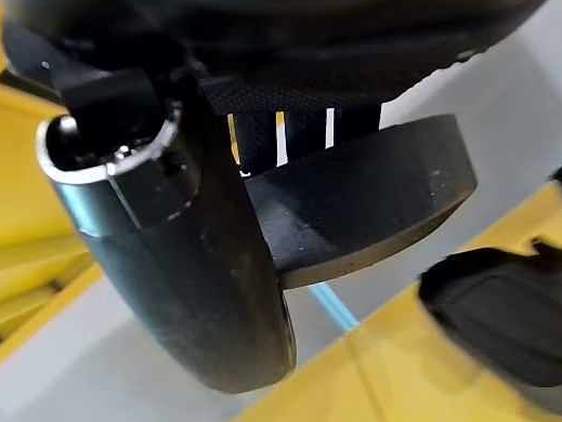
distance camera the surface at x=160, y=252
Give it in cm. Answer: 6 cm.
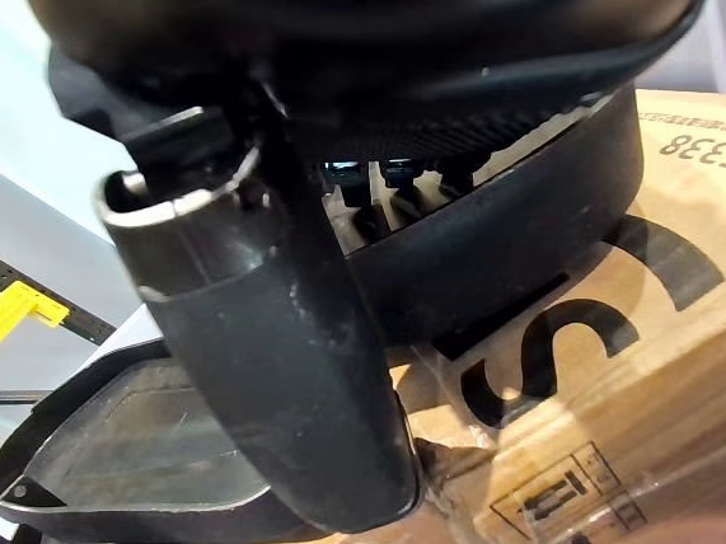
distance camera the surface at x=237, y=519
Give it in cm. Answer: 13 cm.
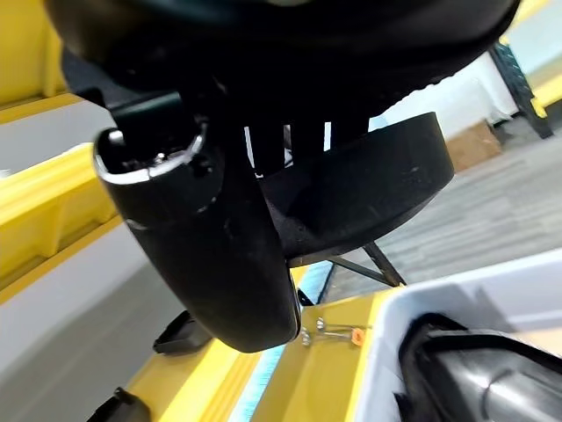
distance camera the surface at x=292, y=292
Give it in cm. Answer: 8 cm.
